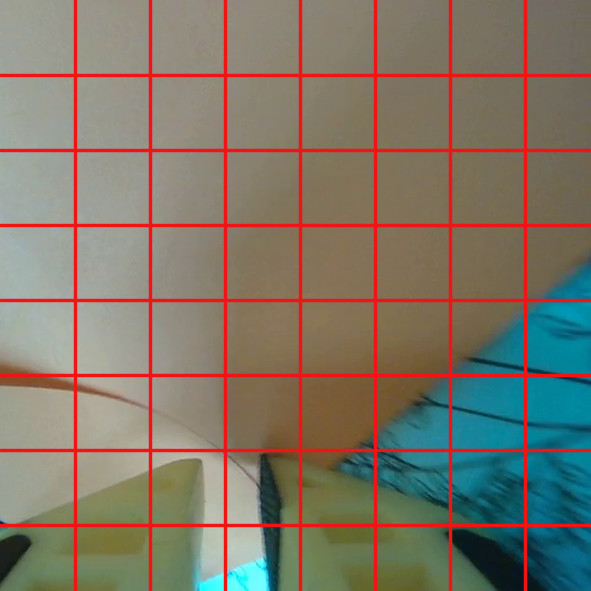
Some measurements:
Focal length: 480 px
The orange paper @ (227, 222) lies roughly 5.2 cm from the fingertips.
